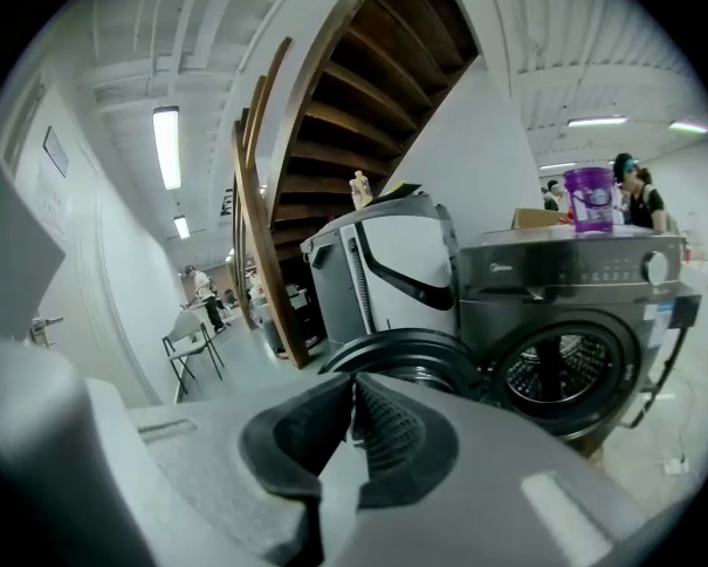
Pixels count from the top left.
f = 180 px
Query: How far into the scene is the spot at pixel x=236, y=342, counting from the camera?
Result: Maybe 253.2 centimetres.
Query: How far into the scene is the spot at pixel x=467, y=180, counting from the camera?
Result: Maybe 136.8 centimetres.
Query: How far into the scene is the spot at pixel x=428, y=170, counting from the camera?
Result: Maybe 152.7 centimetres.
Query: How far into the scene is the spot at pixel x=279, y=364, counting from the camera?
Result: Maybe 165.1 centimetres.
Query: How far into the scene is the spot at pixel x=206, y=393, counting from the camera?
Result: Maybe 134.1 centimetres.
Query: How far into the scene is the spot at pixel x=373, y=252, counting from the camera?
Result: Maybe 70.1 centimetres.
